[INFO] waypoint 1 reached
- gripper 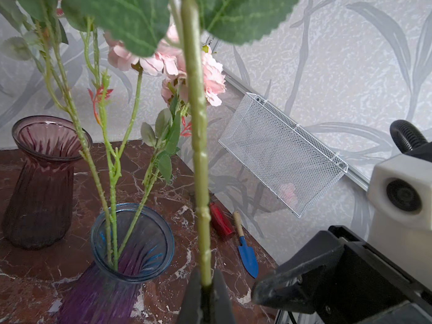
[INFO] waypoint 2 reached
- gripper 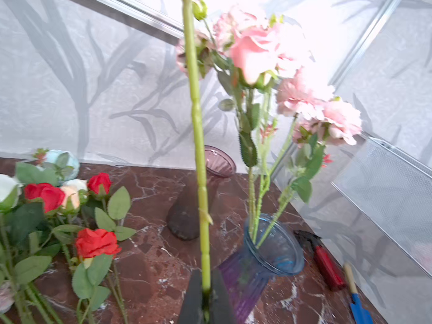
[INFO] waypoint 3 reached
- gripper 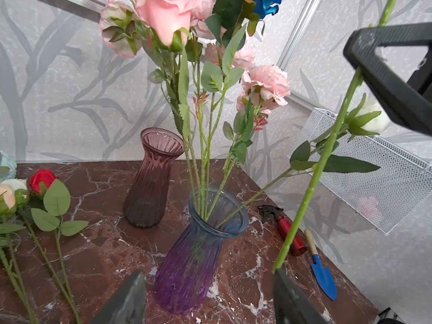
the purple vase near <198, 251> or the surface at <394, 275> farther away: the surface at <394, 275>
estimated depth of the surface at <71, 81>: 19.9 inches
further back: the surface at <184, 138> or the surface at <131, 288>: the surface at <184, 138>
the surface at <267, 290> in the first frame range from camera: 5.7 inches
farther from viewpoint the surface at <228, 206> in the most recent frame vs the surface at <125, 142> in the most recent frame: the surface at <125, 142> in the most recent frame
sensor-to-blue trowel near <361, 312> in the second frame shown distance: 23.3 inches
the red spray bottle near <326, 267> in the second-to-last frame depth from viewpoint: 25.0 inches
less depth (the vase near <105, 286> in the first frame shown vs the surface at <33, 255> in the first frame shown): the vase near <105, 286> in the first frame shown
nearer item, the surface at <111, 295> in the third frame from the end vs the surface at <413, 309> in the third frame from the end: the surface at <413, 309> in the third frame from the end
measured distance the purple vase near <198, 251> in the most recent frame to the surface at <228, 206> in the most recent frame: 3.3 inches
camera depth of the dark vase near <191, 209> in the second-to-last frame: 18.7 inches
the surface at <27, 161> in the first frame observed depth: 11.3 inches
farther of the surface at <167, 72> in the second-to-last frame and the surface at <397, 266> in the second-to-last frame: the surface at <397, 266> in the second-to-last frame
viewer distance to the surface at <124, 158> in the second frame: 25.7 inches
